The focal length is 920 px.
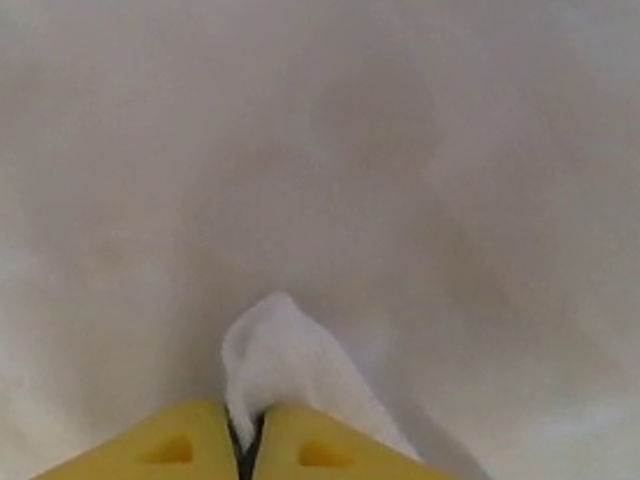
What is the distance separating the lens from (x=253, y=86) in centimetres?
8.8

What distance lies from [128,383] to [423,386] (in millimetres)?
31

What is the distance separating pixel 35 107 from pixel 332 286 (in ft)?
0.115

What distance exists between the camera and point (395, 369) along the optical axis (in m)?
0.100

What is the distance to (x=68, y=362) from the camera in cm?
9.4

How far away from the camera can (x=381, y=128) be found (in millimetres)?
92

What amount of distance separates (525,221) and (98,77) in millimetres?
46

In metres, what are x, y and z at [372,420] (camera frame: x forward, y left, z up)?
(0.101, -0.005, -0.019)

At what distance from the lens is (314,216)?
9.4 cm

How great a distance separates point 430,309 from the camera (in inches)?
3.88

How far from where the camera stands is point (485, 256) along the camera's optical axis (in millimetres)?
98

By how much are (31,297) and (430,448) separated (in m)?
0.046

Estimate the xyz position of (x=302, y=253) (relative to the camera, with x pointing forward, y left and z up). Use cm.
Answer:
(9.5, 0.2, -0.1)

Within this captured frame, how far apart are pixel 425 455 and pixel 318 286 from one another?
23 mm

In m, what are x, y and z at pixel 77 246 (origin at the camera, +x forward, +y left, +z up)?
(0.091, 0.024, -0.001)

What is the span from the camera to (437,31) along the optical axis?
90 mm

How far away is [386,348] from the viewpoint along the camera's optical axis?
9.9cm
